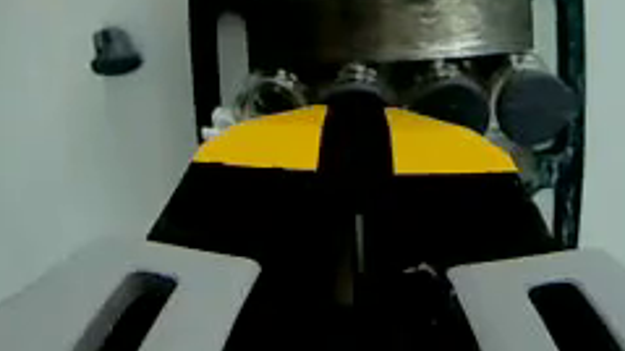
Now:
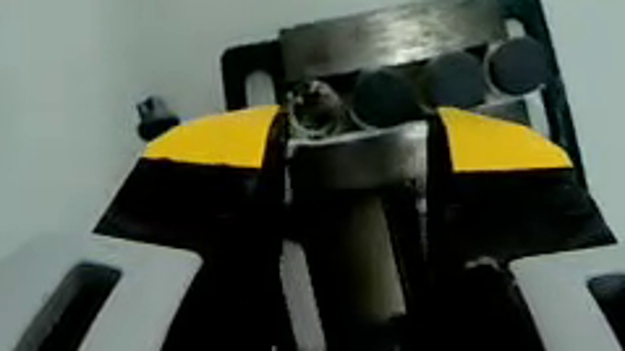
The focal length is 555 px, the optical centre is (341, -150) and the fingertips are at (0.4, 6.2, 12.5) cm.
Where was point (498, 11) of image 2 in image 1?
out of view
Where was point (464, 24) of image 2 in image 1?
[483, 23]
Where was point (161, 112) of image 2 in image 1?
[122, 48]
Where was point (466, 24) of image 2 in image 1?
[486, 23]
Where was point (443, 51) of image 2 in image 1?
[450, 54]
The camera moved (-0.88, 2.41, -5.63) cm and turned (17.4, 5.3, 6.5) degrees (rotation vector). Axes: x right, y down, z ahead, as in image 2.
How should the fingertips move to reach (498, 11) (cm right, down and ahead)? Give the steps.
Same point in image 1: out of view, so can't triangulate
Depth by eye ≈ 18.4 cm
Right of the camera ≈ 5.5 cm
Down from the camera ≈ 5.7 cm
Offset = (right, down, depth) - fingertips = (5.5, 5.7, 18.4) - (0.4, 6.2, 12.5) = (5.1, -0.5, 5.9) cm
If I closed now, would that point be between the fingertips? no
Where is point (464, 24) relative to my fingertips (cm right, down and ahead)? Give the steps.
Same point in image 1: (483, 23)
Lens distortion: noticeable, but triangulation still works here
Corrected for the turn = (483, 23) rotated by (-17.4, -5.3, -6.5) degrees = (478, 209)
Disparity in y = 209 - 24 = 185 px
Pixels from centre = 209 - (-150) = 359 px
Depth = (focal length · move down - pixels from centre · move ahead) / disparity = (555 · 2.41 - 359 · (-5.63)) / 185 = (1337.55 - (-2021.17)) / 185 = 3358.72 / 185 = 18.2 cm
Right of the camera ≈ 4.2 cm
Down from the camera ≈ 6.0 cm
Offset = (right, down, depth) - fingertips = (4.2, 6.0, 18.2) - (0.4, 6.2, 12.5) = (3.8, -0.2, 5.7) cm
If I closed now, would that point be between the fingertips? no
